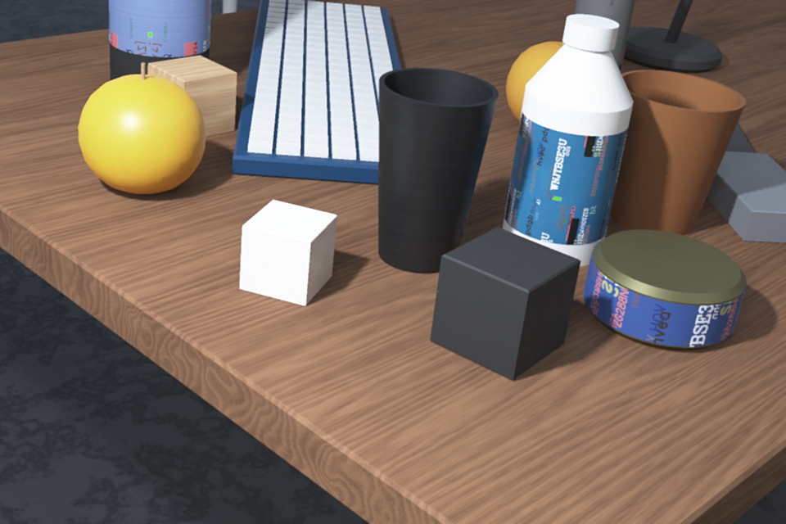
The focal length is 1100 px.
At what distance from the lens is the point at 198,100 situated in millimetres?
778

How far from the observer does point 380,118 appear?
0.61m

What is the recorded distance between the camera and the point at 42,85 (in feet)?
2.81

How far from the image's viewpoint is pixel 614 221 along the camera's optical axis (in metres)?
0.74

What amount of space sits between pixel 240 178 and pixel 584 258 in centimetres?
23.4

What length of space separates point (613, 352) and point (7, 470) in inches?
40.04

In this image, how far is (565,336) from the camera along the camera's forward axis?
58.0 cm

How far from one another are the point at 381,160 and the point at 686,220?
0.733 ft

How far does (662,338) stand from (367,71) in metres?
0.42

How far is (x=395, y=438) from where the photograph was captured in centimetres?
49.3

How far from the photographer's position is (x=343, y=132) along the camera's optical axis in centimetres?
78.6

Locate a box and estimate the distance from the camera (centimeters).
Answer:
[752, 196], 74.2 centimeters

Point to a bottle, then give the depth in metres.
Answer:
[571,142], 0.631 metres

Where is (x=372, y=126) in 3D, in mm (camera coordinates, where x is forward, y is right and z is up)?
(803, -15, 99)

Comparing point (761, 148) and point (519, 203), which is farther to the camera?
point (761, 148)

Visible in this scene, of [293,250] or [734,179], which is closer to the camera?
[293,250]

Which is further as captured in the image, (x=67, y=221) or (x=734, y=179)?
(x=734, y=179)

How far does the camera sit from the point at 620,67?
0.96m

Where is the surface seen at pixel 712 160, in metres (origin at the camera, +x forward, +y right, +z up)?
(0.698, 0.202, 0.064)
